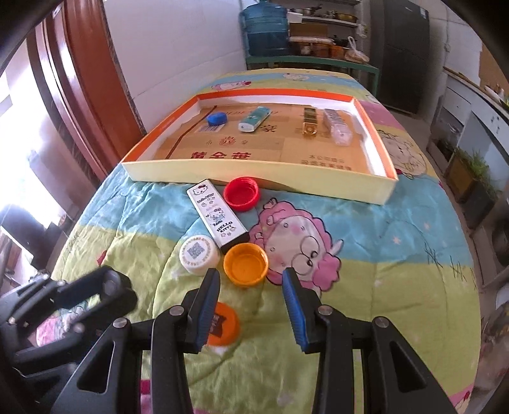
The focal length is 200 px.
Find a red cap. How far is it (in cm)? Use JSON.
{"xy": [241, 194], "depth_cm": 17.4}
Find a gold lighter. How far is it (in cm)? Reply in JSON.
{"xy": [310, 125], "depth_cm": 21.6}
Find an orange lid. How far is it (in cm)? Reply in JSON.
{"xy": [225, 328], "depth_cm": 10.4}
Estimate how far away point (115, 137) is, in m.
0.274
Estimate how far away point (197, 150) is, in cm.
23.5
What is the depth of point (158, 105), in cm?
35.8
